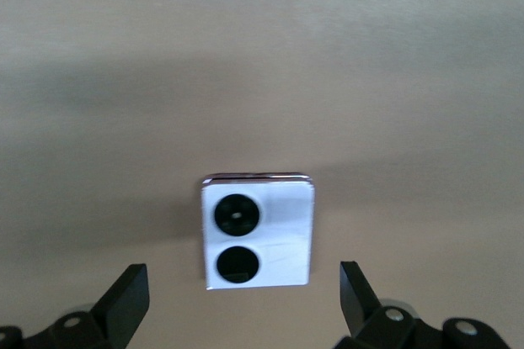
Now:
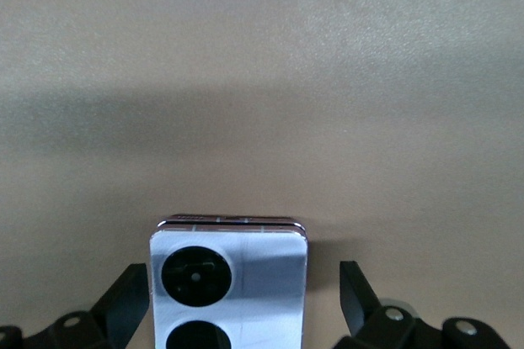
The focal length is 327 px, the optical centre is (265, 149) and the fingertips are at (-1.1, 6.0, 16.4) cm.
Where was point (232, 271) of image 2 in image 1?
[261, 211]
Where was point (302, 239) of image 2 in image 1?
[309, 187]
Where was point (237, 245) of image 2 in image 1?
[265, 192]
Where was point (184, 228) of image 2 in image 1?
[226, 182]
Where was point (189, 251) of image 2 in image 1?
[232, 197]
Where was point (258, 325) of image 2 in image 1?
[279, 247]
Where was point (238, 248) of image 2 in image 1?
[266, 194]
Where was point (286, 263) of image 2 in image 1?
[299, 204]
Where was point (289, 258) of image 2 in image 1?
[301, 200]
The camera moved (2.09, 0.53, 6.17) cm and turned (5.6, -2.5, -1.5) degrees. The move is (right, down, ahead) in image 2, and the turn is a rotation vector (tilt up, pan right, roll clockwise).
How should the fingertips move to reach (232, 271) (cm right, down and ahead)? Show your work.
Same point in image 1: (261, 211)
Lens distortion: small
Without the rotation = (261, 211) rotated by (-5.6, 2.5, 1.5) degrees = (273, 245)
Shift in x = 273 - 232 = 41 px
Pixels from centre = 273 - 265 = 8 px
Depth = (focal length * move right - pixels from centre * move ahead) / shift = (327 * 2.09 - 8 * 6.17) / 41 = (683.43 - 49.36) / 41 = 634.07 / 41 = 15.5 cm
Right of the camera = (x - centre x) * depth / focal length = (232 - 265) * 15.5 / 327 = -1.6 cm
Down from the camera = (y - centre y) * depth / focal length = (271 - 149) * 15.5 / 327 = 5.8 cm
Offset = (right, down, depth) - fingertips = (-1.6, 5.8, 15.5) - (-1.1, 6.0, 16.4) = (-0.5, -0.2, -0.9) cm
Between the fingers? yes
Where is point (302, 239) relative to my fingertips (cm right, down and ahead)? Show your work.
Same point in image 1: (309, 187)
Lens distortion: small
Without the rotation = (309, 187) rotated by (-5.6, 2.5, 1.5) degrees = (323, 222)
Shift in x = 323 - 302 = 21 px
Pixels from centre = 323 - 265 = 58 px
Depth = (focal length * move right - pixels from centre * move ahead) / shift = (327 * 2.09 - 58 * 6.17) / 21 = (683.43 - 357.86) / 21 = 325.57 / 21 = 15.5 cm
Right of the camera = (x - centre x) * depth / focal length = (302 - 265) * 15.5 / 327 = 1.8 cm
Down from the camera = (y - centre y) * depth / focal length = (239 - 149) * 15.5 / 327 = 4.3 cm
Offset = (right, down, depth) - fingertips = (1.8, 4.3, 15.5) - (-1.1, 6.0, 16.4) = (2.9, -1.7, -0.9) cm
Between the fingers? maybe
